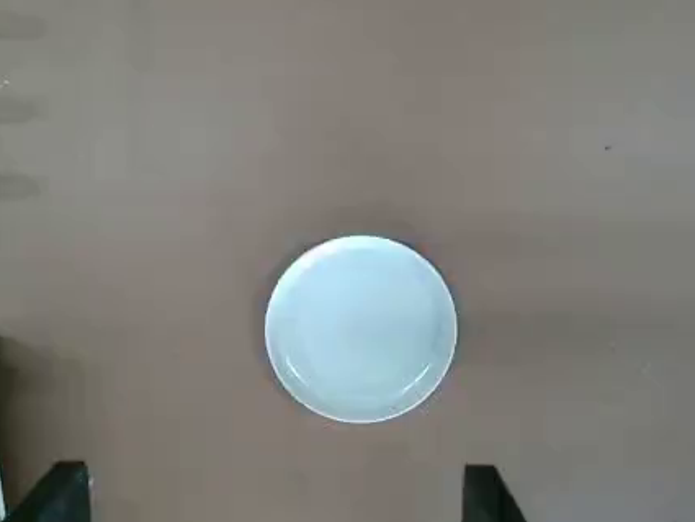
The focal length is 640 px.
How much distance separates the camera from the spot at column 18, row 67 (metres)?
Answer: About 0.588 m.
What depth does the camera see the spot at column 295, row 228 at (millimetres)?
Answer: 617 mm from the camera.
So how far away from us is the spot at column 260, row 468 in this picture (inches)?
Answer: Looks like 25.5 in.
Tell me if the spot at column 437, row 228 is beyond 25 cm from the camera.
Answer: Yes
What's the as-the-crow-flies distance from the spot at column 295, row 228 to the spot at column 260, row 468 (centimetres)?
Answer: Roughly 25.0 cm in a straight line.
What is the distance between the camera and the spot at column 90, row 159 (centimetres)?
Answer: The camera is 60.2 cm from the spot at column 90, row 159.
